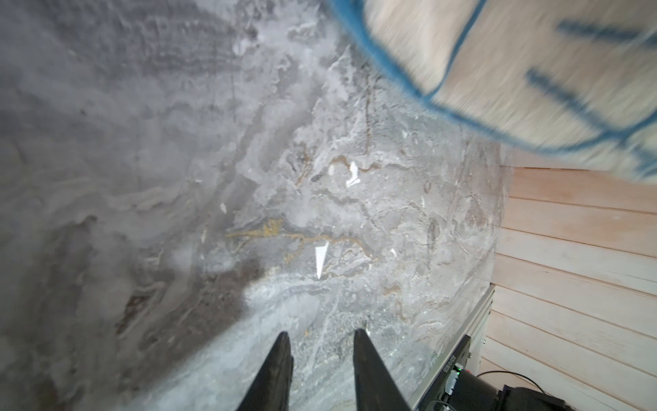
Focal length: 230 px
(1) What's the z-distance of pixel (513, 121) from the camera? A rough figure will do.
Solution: roughly 12cm
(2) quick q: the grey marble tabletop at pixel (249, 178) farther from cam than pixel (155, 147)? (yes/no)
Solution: yes
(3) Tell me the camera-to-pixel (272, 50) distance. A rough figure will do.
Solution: roughly 9cm
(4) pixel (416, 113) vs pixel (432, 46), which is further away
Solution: pixel (416, 113)
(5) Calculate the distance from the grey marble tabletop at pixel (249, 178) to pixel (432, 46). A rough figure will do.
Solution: roughly 10cm
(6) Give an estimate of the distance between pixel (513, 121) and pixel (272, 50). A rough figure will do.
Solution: roughly 12cm
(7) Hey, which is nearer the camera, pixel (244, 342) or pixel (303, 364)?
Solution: pixel (244, 342)
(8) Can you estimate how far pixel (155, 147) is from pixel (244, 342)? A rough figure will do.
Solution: roughly 8cm
